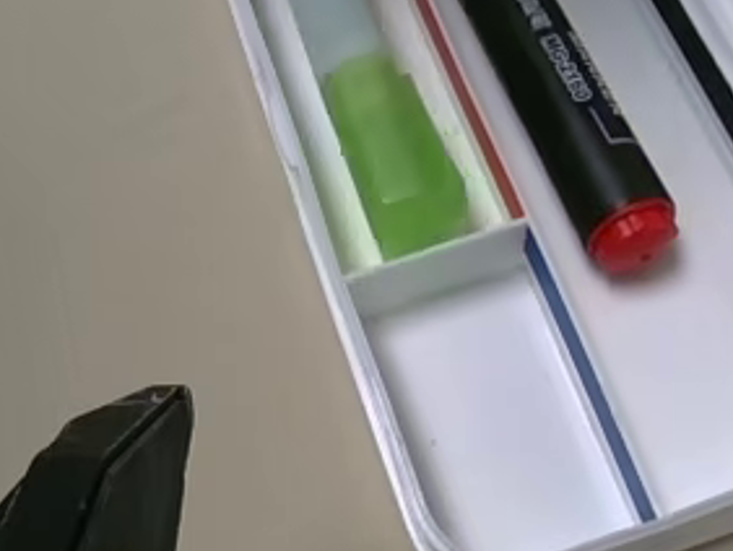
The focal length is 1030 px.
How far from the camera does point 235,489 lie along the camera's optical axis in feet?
0.59

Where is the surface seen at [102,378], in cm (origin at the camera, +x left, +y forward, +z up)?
(4.9, 19.4, -2.0)

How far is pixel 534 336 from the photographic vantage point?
18.8 centimetres

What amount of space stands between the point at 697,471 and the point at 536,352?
3.6 centimetres

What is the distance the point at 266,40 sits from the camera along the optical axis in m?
0.23

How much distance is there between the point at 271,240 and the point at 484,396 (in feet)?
0.18

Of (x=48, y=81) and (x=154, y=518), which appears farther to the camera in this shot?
(x=48, y=81)

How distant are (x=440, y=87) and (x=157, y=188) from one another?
6.2 centimetres

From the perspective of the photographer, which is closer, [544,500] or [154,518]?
[154,518]

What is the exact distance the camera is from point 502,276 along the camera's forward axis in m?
0.19

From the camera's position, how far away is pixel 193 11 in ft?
0.78

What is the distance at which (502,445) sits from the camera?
0.18m

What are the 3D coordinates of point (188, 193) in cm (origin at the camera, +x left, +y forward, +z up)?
(3.6, 21.3, 1.6)

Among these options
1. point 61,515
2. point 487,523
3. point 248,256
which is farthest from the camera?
point 248,256

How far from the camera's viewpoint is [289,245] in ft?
0.68

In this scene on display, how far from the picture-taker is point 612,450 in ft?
0.57

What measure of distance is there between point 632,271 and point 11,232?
124 millimetres

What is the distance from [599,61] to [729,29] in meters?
0.03

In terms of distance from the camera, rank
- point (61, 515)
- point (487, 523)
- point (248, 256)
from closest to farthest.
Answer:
point (61, 515), point (487, 523), point (248, 256)

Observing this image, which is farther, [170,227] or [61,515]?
[170,227]

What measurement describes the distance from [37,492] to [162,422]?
2.0 cm

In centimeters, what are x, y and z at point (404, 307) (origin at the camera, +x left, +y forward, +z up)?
(-0.7, 19.3, -0.6)

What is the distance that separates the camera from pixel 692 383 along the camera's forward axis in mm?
180
